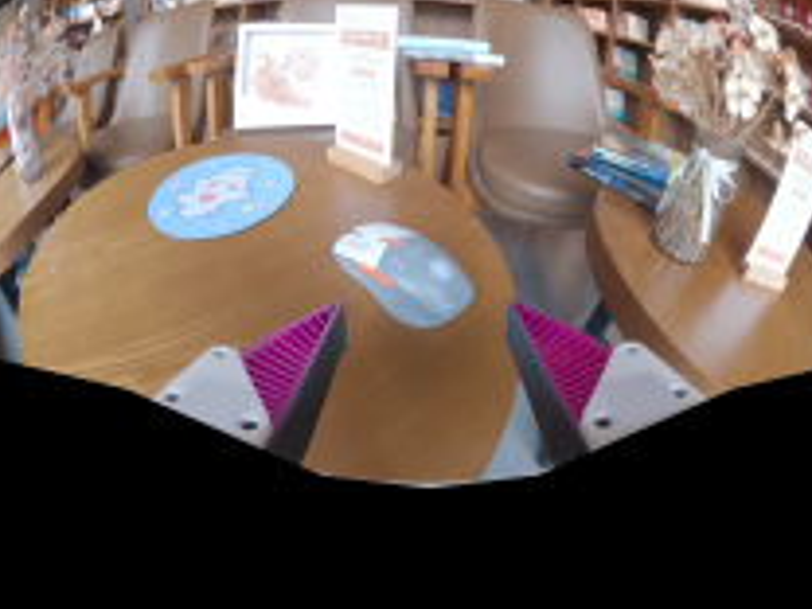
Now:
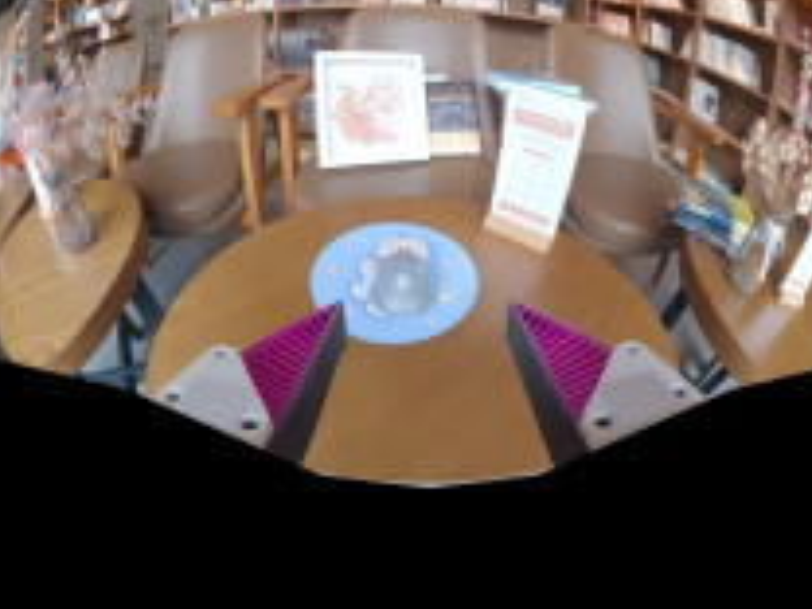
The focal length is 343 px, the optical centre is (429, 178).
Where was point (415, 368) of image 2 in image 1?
[185, 259]
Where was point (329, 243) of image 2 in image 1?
[181, 169]
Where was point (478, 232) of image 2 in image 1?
[318, 162]
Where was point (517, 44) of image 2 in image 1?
hidden
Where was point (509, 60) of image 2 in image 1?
hidden
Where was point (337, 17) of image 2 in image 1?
hidden
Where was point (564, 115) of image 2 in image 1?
[380, 25]
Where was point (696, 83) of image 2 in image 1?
hidden
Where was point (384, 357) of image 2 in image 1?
[169, 247]
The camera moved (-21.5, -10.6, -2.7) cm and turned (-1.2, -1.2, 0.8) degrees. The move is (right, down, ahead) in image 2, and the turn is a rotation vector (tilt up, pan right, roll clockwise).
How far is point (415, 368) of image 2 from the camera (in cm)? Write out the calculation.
Match in image 1: (185, 259)
Lens distortion: too large to triangulate
Depth by eye ≈ 29.1 cm
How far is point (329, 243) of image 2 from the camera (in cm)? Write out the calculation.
Match in image 1: (181, 169)
Lens distortion: too large to triangulate
Depth by eye ≈ 44.0 cm
